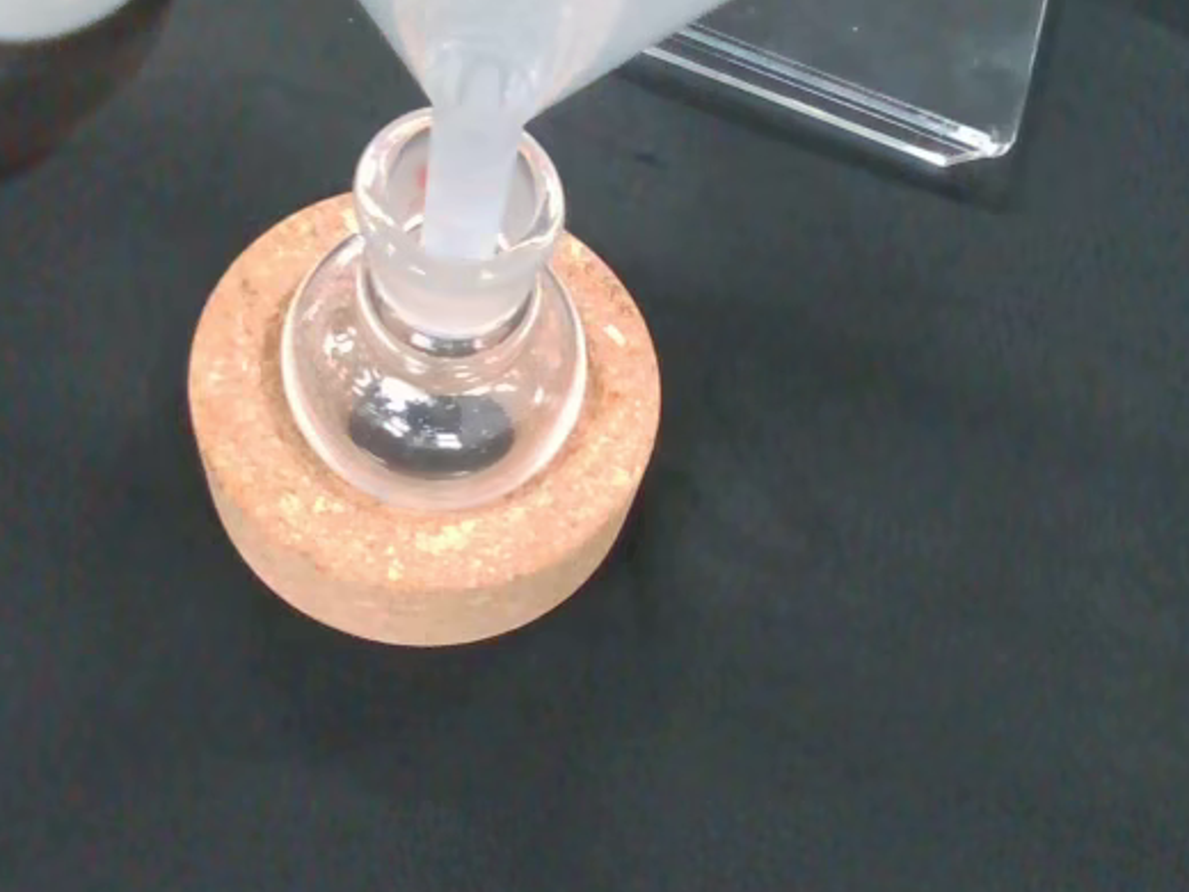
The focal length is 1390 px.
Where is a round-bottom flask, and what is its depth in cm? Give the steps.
Pixel: (435, 369)
Endpoints: (307, 281), (584, 352)
Span in pixels = √((584 - 307)² + (352 - 281)²) = 286 px
True span ≈ 4.6 cm
Depth = focal length × true span / span in pixels = 1390 × 4.6 / 286 = 22.4 cm
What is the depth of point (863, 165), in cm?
31.2
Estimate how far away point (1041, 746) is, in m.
0.263
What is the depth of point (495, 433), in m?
0.227
